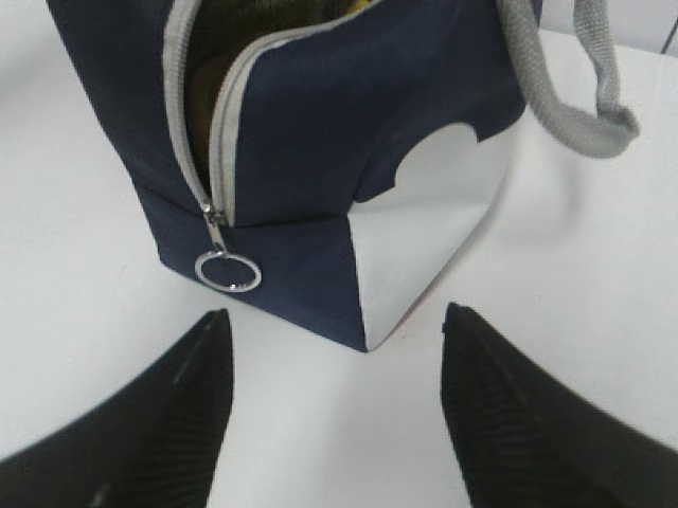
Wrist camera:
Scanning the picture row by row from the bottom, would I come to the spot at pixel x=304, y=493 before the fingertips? yes
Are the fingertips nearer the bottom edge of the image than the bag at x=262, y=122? yes
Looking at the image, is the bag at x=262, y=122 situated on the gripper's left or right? left
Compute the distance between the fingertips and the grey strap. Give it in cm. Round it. 15
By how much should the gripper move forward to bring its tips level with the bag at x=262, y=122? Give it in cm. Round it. 6
